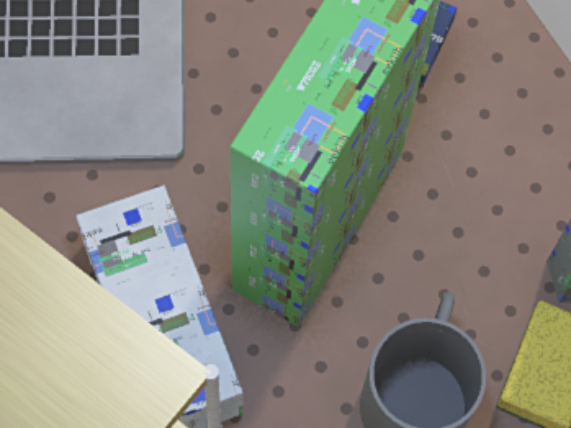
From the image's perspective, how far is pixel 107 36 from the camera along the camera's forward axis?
1.380m

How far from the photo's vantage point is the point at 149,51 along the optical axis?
4.517 feet

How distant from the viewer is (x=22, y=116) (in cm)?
135.3

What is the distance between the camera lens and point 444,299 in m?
1.229

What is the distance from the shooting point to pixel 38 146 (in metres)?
1.344
